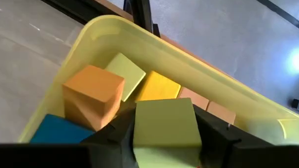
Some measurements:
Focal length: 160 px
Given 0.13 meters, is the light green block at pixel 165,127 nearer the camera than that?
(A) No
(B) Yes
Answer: B
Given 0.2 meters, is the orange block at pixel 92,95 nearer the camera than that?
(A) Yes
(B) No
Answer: A
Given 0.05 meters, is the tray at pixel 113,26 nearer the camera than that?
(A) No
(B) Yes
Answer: A
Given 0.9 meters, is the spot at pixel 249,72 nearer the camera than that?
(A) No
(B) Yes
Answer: A
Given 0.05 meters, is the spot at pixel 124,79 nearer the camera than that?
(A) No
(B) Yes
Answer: A
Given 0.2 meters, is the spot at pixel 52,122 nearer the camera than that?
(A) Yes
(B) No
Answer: A
